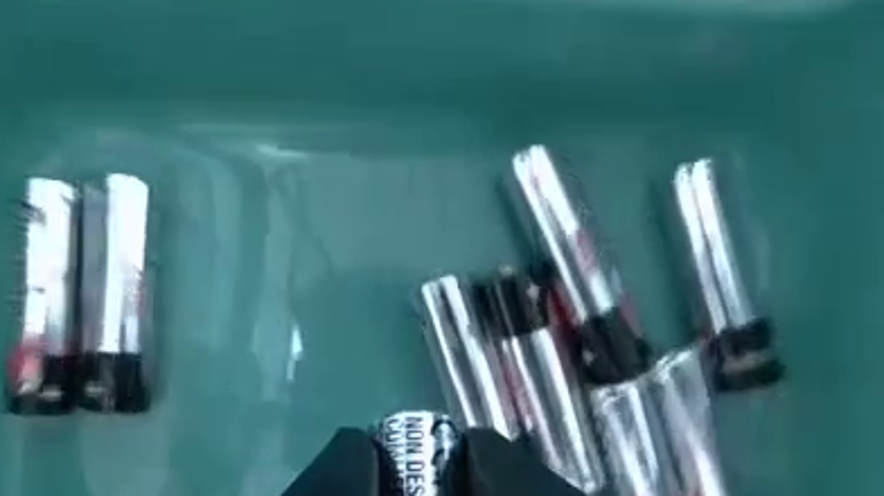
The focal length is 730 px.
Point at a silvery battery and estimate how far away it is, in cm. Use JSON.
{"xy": [463, 346], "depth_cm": 15.3}
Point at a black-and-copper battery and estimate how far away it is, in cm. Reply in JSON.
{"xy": [46, 355], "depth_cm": 14.8}
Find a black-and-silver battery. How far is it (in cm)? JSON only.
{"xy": [738, 332], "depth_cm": 15.2}
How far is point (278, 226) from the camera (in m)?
0.16
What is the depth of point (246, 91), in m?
0.15
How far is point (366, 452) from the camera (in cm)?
9.4
